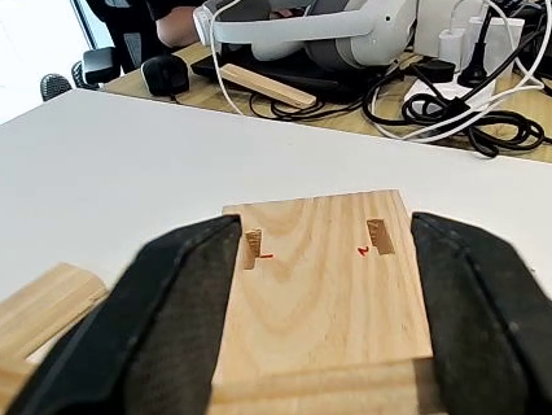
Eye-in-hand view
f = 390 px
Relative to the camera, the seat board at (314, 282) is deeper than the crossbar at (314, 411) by 10.1 centimetres.
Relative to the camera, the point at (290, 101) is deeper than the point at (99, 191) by 10.2 centimetres.
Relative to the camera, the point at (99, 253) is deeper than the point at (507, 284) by 26.5 centimetres.
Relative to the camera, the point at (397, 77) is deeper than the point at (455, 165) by 16.0 centimetres.
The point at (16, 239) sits 35.2 centimetres from the camera.
